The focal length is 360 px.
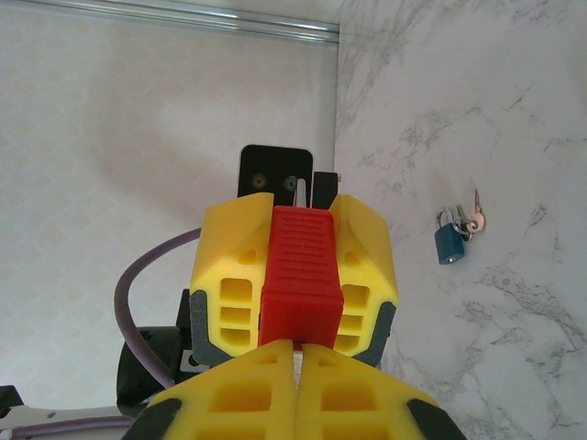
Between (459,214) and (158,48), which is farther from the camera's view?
(158,48)

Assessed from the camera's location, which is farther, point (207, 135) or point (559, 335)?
point (207, 135)

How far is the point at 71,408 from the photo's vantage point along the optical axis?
2.068 feet

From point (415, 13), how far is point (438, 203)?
204 millimetres

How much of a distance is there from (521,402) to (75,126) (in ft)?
2.487

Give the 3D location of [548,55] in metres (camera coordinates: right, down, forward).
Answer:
(0.138, -0.091, 0.193)

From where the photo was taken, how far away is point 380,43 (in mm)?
456

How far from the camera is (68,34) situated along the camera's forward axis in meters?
0.671

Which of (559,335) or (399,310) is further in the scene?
(399,310)

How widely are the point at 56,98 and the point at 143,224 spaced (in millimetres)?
281

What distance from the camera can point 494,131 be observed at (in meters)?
0.232

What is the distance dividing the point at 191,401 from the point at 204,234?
7.0 cm

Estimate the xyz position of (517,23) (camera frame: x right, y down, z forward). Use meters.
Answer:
(0.136, -0.121, 0.217)

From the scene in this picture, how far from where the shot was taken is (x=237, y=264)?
0.366ft

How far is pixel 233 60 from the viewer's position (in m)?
0.722

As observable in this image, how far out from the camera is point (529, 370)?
193 millimetres

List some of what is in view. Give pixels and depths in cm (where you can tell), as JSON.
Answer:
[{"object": "purple cable", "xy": [122, 294]}, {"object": "red padlock", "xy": [301, 266], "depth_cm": 9.7}, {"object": "small blue padlock", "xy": [448, 240], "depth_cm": 26.0}]

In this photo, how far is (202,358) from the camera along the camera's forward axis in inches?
5.37
